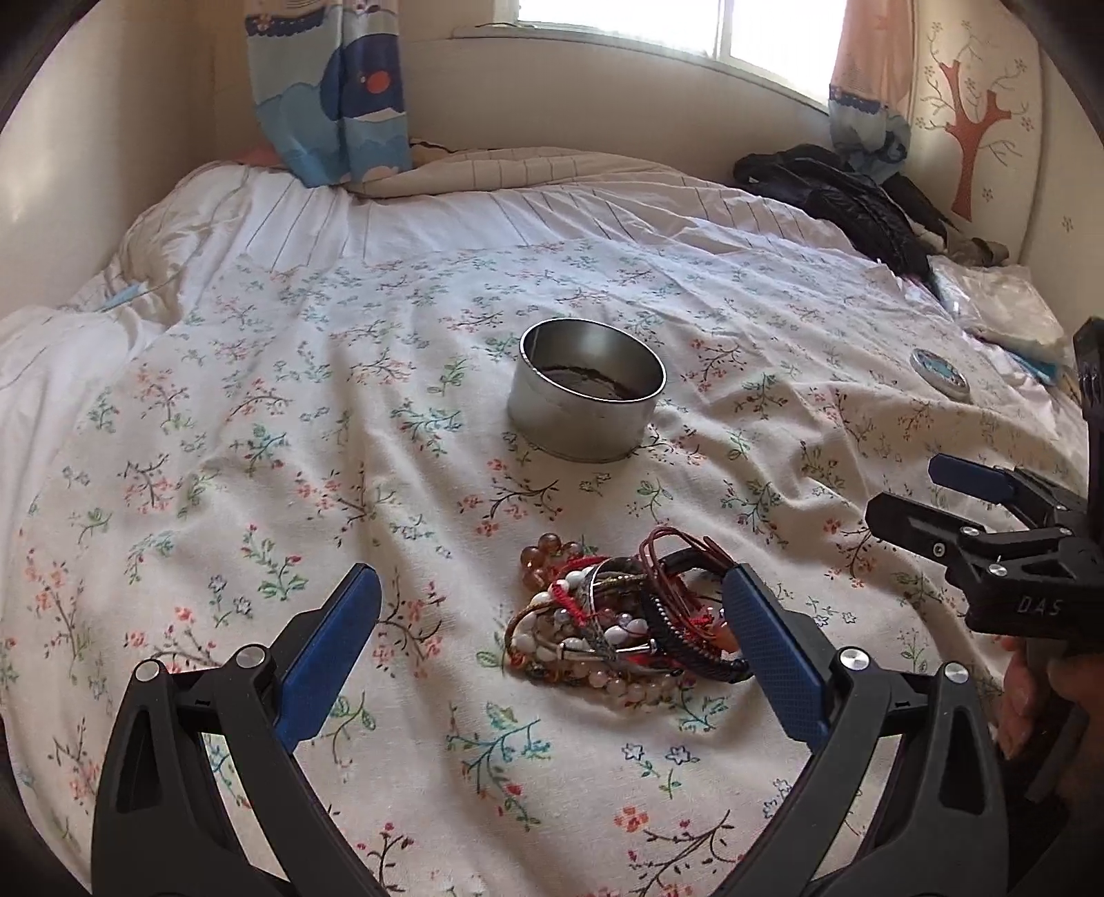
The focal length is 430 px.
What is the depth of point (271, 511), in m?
0.21
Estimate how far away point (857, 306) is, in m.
0.51
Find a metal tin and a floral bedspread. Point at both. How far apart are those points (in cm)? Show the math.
Metal tin: pixel (557, 412), depth ≈ 24.5 cm
Floral bedspread: pixel (319, 421), depth ≈ 27.9 cm
Difference in the image plane ≈ 17.2 cm
Depth difference = 27.9 - 24.5 = 3.4 cm
Straight-line distance = √(difference in the image plane² + depth difference²) = √(17.2² + 3.4²) = 17.5 cm
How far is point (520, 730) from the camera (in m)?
0.13
